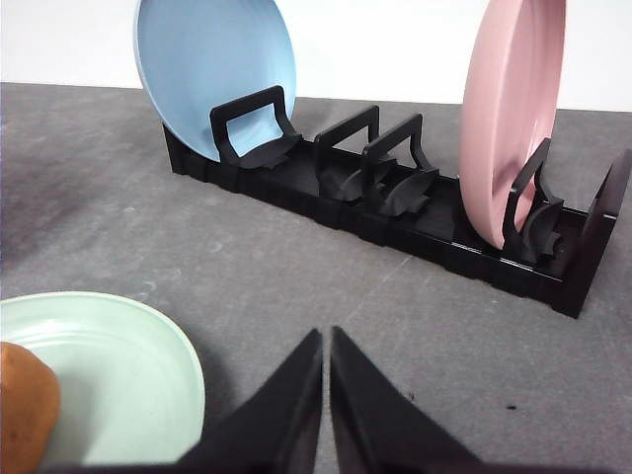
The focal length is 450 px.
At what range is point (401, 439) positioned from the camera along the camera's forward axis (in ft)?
0.237

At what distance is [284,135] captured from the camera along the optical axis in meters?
0.506

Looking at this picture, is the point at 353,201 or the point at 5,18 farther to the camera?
the point at 5,18

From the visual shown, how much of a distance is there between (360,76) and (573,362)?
538 mm

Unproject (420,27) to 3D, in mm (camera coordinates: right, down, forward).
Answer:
(136, -297, 640)

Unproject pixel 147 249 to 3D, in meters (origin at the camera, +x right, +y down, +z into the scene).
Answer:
(-0.144, 0.011, 0.364)

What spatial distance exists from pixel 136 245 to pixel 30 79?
0.616m

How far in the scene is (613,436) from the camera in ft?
0.746

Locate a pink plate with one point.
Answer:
(509,110)

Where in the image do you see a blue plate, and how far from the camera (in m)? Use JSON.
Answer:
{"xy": [212, 74], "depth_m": 0.463}

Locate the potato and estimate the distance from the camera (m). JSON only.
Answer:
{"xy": [25, 416], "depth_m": 0.195}

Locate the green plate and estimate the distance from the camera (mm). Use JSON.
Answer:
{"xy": [110, 366], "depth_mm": 257}

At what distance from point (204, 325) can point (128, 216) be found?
0.552 feet

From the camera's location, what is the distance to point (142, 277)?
33.4 centimetres

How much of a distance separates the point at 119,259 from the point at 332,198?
177 mm

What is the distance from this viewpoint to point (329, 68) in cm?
69.0

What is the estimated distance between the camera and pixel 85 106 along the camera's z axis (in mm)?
671

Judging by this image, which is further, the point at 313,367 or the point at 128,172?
the point at 128,172

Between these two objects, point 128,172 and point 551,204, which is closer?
point 551,204

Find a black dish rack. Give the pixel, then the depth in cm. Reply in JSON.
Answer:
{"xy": [395, 211], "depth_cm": 37.6}

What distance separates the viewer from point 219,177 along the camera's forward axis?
45.0cm

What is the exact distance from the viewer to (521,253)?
319 millimetres
